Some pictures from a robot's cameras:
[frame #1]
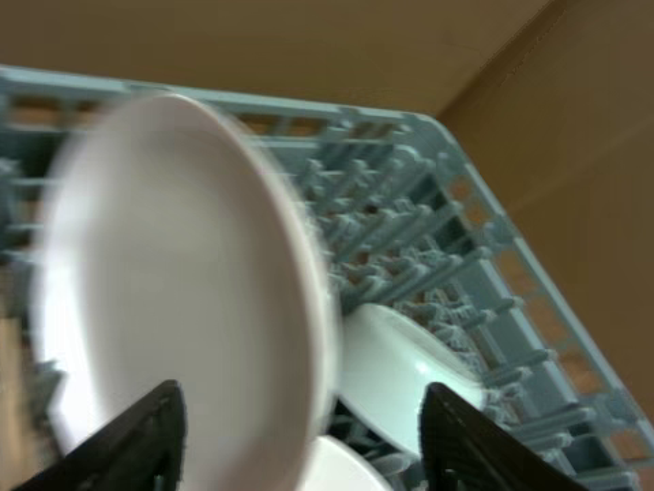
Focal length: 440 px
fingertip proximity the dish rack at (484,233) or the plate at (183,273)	the plate
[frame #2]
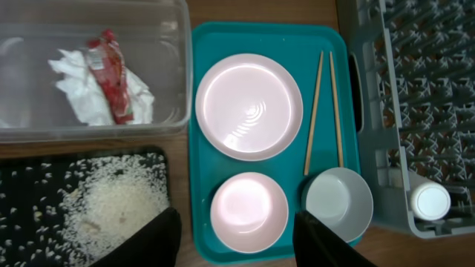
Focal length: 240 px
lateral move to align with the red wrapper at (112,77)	19 centimeters left
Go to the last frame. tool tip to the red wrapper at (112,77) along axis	29 centimeters
